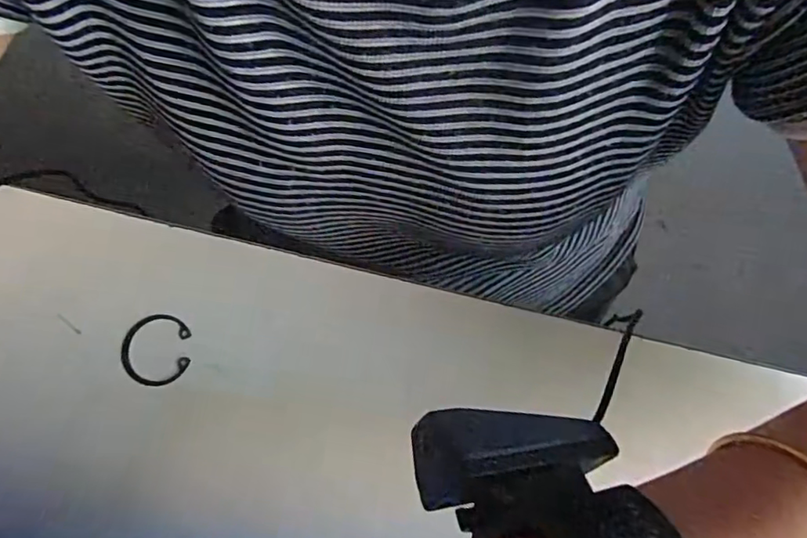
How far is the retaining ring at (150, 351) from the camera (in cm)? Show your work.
Endpoints: (156, 313), (156, 388)
Real size ~ 3.9 cm
Size in the image = 388 - 313 = 75 px
Focal length ~ 560 px
Depth = focal length * real size / size in the image = 560 * 3.9 / 75 = 29.1 cm
